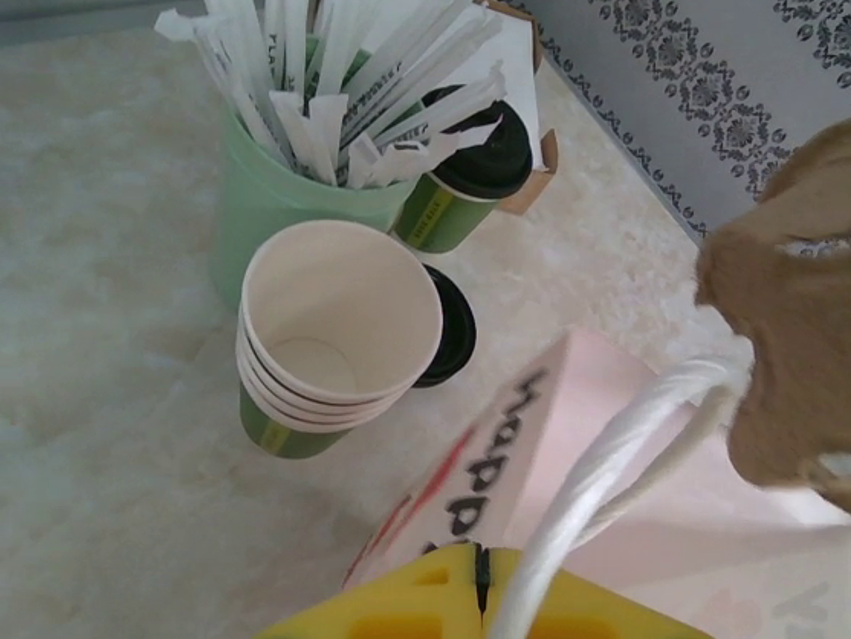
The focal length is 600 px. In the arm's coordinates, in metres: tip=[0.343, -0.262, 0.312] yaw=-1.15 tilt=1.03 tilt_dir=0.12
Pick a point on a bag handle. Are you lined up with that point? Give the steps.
Bag handle: pixel (575, 515)
Going straight down, the gripper lands at: (483, 579)
Gap right in the picture ≈ -0.003 m
Gap up in the picture ≈ 0.003 m
Picture right, in the arm's axes = (cos(yaw), sin(yaw)) = (cos(-1.15), sin(-1.15)) = (0.408, -0.913)
Picture up, in the arm's axes = (-sin(yaw), cos(yaw)) = (0.913, 0.408)
Move = gap right × picture right + gap up × picture up = -0.003 × (0.408, -0.913) + 0.003 × (0.913, 0.408) = (0.002, 0.004) m
Goal = tip + move = (0.343, -0.262) + (0.002, 0.004) = (0.345, -0.258) m
Length of the move = √(0.002² + 0.004²) = 0.004 m
Lined up (within 0.02 m)? 0.004 < 0.02, so yes
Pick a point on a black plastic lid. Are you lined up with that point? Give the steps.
Black plastic lid: pixel (491, 170)
Going straight down, the gripper lands at: (483, 579)
Gap right in the picture ≈ 0.086 m
Gap up in the picture ≈ 0.280 m
Picture right, in the arm's axes = (cos(yaw), sin(yaw)) = (cos(-1.15), sin(-1.15)) = (0.408, -0.913)
Picture up, in the arm's axes = (-sin(yaw), cos(yaw)) = (0.913, 0.408)
Move = gap right × picture right + gap up × picture up = 0.086 × (0.408, -0.913) + 0.280 × (0.913, 0.408) = (0.291, 0.036) m
Goal = tip + move = (0.343, -0.262) + (0.291, 0.036) = (0.634, -0.226) m
Length of the move = √(0.291² + 0.036²) = 0.293 m
Lined up (within 0.02 m)? 0.293 ≥ 0.02, so no
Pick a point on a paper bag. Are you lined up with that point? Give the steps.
Paper bag: pixel (749, 564)
Going straight down, the gripper lands at: (483, 579)
Gap right in the picture ≈ 0.119 m
Gap up in the picture ≈ 0.019 m
Picture right, in the arm's axes = (cos(yaw), sin(yaw)) = (cos(-1.15), sin(-1.15)) = (0.408, -0.913)
Picture up, in the arm's axes = (-sin(yaw), cos(yaw)) = (0.913, 0.408)
Move = gap right × picture right + gap up × picture up = 0.119 × (0.408, -0.913) + 0.019 × (0.913, 0.408) = (0.066, -0.101) m
Goal = tip + move = (0.343, -0.262) + (0.066, -0.101) = (0.409, -0.363) m
Length of the move = √(0.066² + (-0.101)²) = 0.121 m
Lined up (within 0.02 m)? 0.121 ≥ 0.02, so no
